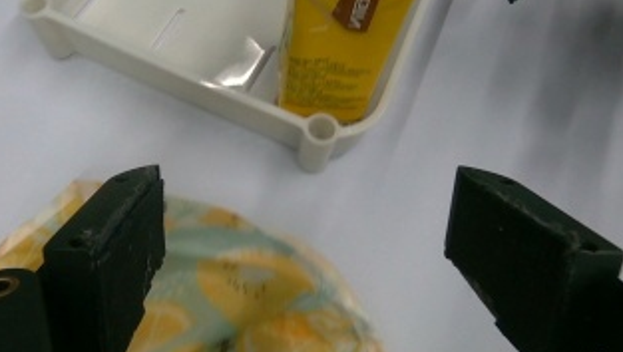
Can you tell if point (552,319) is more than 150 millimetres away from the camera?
No

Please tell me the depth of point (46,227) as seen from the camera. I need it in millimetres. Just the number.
192

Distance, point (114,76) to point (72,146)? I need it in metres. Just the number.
0.048

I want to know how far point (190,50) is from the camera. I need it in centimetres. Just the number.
25.3

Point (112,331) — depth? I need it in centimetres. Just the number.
6.9

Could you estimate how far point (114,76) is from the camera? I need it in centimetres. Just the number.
23.8

